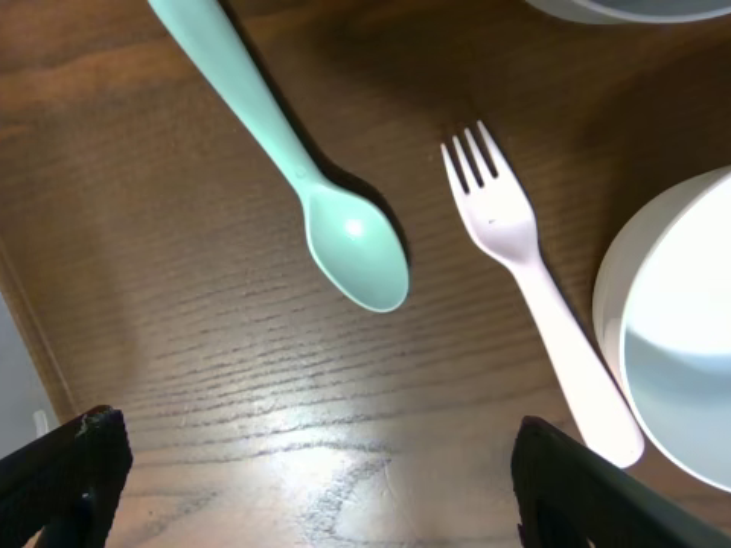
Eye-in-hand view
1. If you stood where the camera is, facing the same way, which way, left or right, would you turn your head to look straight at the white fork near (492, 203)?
right
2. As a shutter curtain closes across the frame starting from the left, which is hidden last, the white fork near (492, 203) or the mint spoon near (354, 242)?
the white fork
